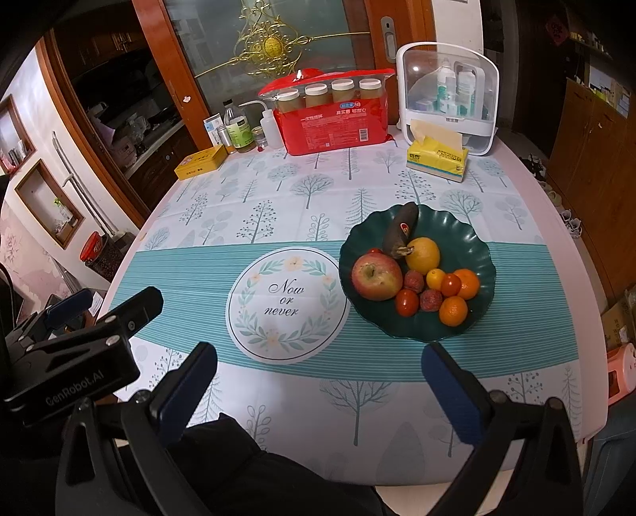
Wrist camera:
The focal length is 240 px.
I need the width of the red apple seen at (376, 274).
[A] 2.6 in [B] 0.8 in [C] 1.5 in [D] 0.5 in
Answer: [A] 2.6 in
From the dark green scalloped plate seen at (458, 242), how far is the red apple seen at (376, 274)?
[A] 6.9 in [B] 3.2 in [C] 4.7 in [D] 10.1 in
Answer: [A] 6.9 in
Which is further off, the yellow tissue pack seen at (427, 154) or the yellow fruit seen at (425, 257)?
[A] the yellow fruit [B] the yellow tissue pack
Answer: [B] the yellow tissue pack
